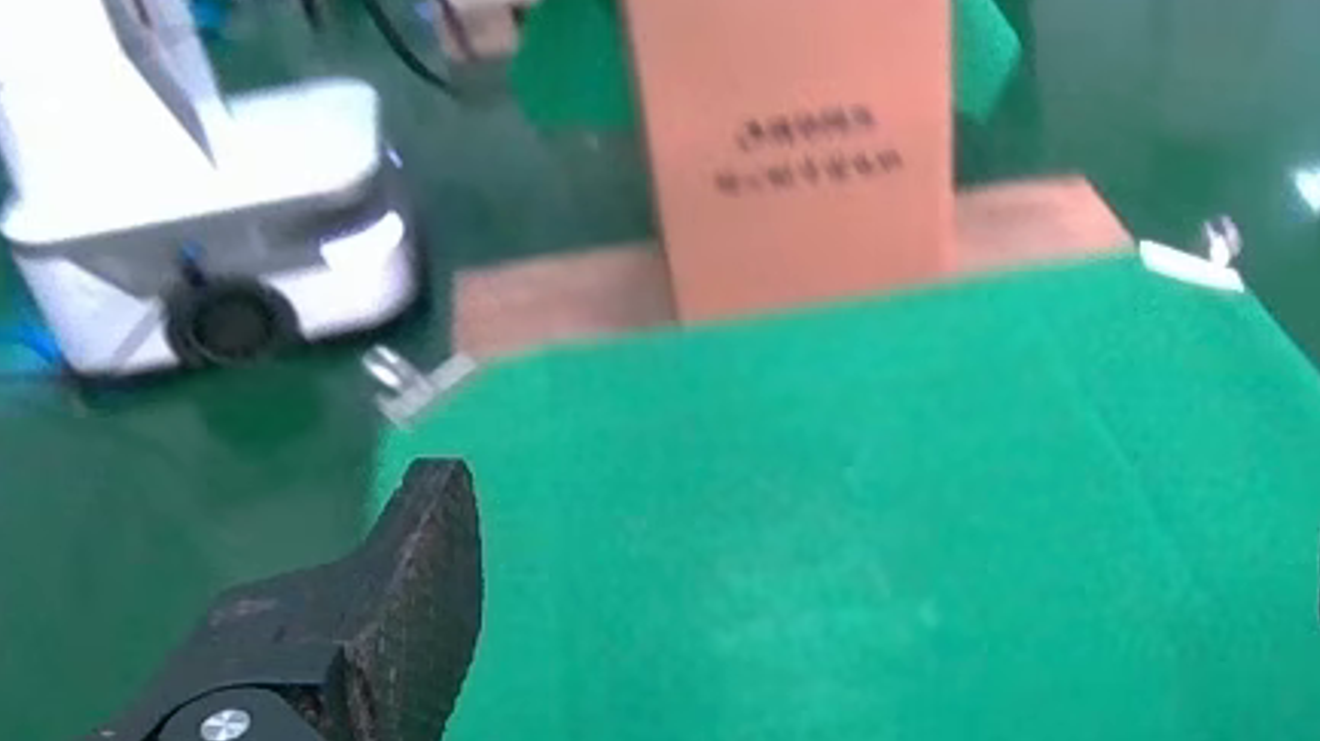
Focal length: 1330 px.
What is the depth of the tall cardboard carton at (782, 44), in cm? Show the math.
Real size ≈ 37.9 cm
Endpoints: (636, 69), (949, 16)
Size in pixels = √((949 − 636)² + (69 − 16)²) = 317 px
Distance = focal length × real size / size in pixels = 1330 × 37.9 / 317 = 159.0 cm
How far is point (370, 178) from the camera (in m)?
1.945
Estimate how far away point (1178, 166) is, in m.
2.326
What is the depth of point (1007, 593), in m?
0.706
